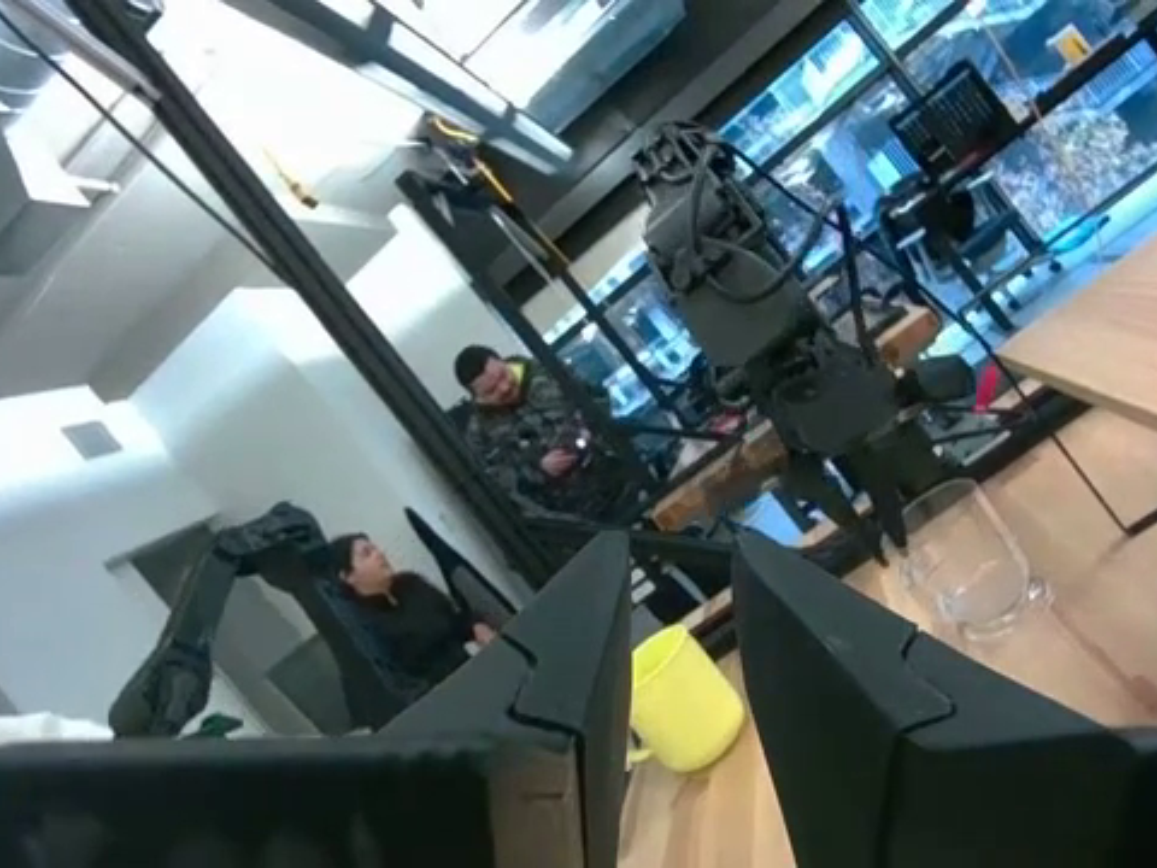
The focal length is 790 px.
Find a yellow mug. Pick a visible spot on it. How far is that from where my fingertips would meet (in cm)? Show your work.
Where the fingertips would meet: at (700, 563), depth ≈ 10.9 cm
Yellow mug: at (685, 707), depth ≈ 61.2 cm
Ahead = object depth - fingertip depth = 61.2 - 10.9 = 50.3 cm
Right of the fingertips ≈ 3.7 cm
Down from the fingertips ≈ 19.8 cm
Straight-line distance = √(ahead² + right² + down²) = √(50.3² + 3.7² + 19.8²) = 54.2 cm
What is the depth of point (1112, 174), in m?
3.559
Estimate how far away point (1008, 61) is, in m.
3.619
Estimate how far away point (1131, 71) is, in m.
3.494
